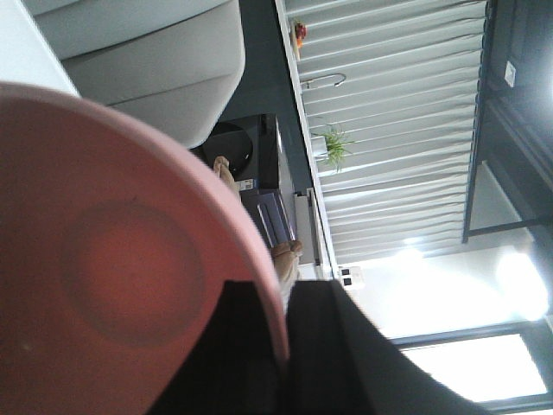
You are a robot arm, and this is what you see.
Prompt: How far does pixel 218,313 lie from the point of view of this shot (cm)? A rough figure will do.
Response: 9

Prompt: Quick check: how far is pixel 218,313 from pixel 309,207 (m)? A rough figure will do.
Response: 2.35

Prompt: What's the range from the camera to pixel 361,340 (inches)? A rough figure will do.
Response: 3

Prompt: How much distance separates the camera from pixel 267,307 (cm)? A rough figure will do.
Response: 9

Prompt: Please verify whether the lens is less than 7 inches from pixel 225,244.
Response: Yes.

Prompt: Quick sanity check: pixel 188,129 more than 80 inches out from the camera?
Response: No.

